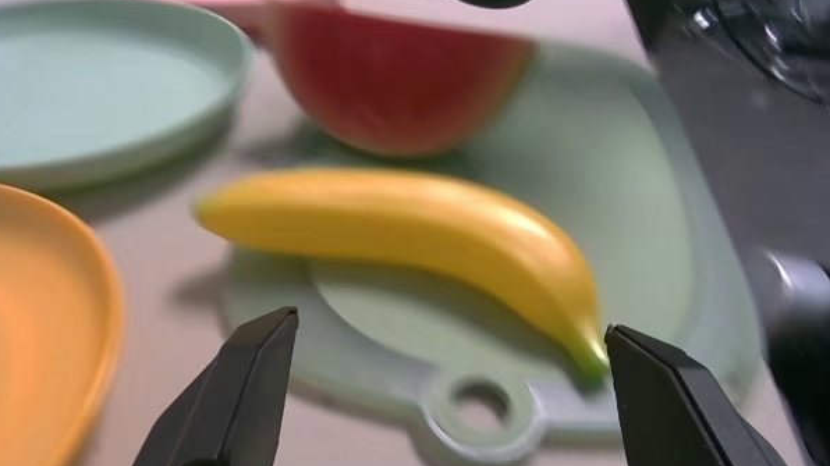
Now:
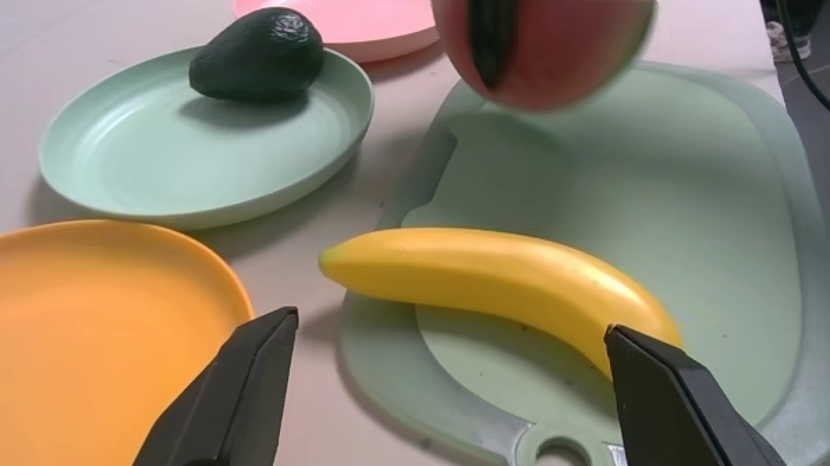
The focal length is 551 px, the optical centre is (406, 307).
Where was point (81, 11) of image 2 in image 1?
out of view
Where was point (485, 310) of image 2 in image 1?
[385, 256]
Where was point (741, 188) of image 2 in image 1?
[625, 142]
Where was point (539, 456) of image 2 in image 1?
[457, 402]
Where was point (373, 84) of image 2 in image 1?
[251, 46]
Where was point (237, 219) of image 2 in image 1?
[93, 174]
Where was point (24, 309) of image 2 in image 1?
out of view
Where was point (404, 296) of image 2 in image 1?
[295, 246]
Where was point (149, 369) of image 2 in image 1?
out of view
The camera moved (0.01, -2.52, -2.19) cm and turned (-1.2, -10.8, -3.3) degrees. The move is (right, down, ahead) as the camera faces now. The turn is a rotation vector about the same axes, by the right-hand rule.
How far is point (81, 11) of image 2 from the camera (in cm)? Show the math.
Same point in image 1: out of view, so can't triangulate
Depth: about 52.0 cm
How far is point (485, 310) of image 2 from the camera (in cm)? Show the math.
Same point in image 1: (385, 256)
Lens distortion: small
Without the rotation = (385, 256) rotated by (1.2, 10.8, 3.3) degrees = (493, 246)
Shift in y = 246 - 310 = -64 px
Pixels from centre = 246 - 307 = -61 px
Depth = (focal length * move down - pixels from centre * move ahead) / shift = (551 * (-2.52) - (-61) * (-2.19)) / (-64) = (-1388.52 - 133.59) / (-64) = -1522.11 / (-64) = 23.8 cm
